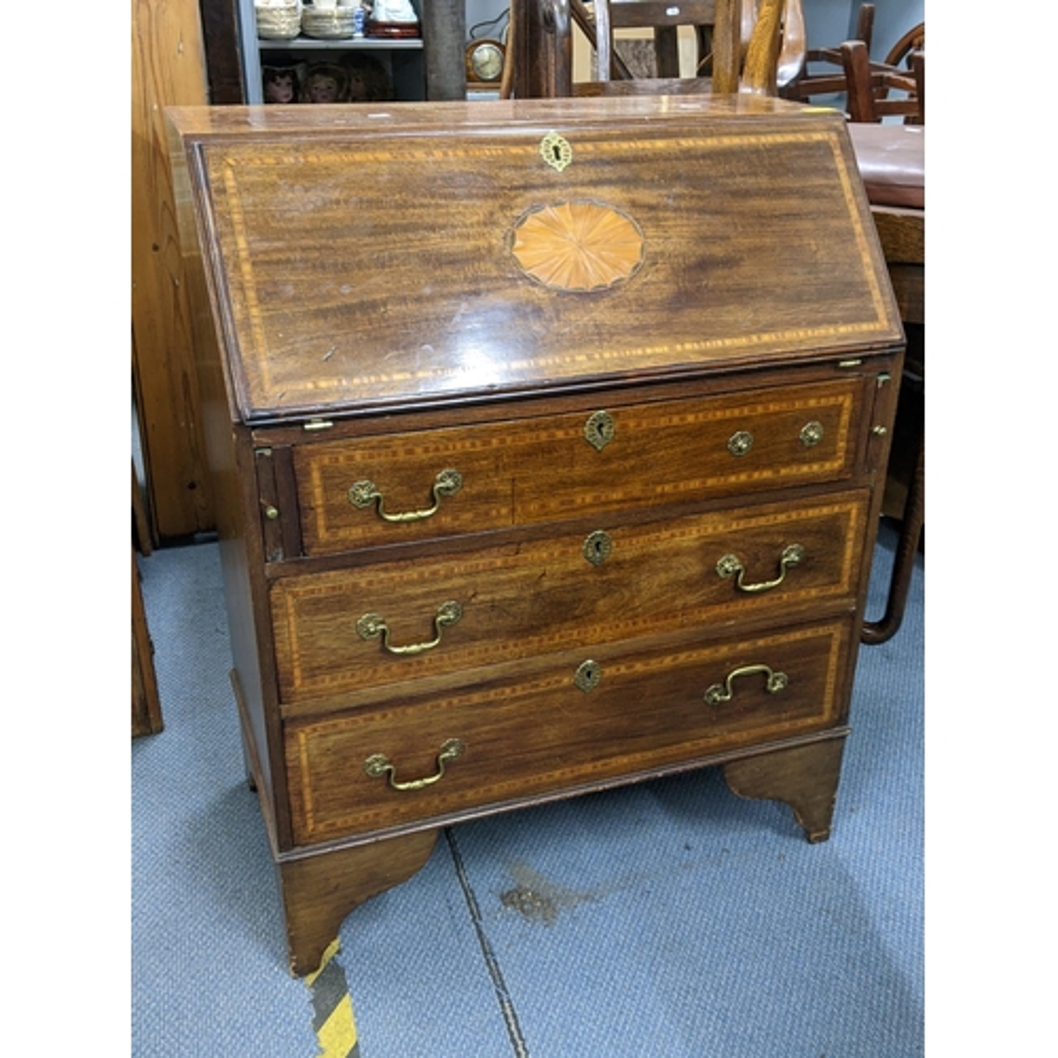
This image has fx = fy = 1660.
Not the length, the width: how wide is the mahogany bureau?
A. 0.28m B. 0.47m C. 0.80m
C.
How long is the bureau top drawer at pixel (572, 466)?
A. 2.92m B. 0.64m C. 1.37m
B.
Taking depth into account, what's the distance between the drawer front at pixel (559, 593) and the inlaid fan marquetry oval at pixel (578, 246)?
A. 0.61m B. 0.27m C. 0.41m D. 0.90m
C.
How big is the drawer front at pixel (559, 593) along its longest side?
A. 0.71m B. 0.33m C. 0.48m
A.
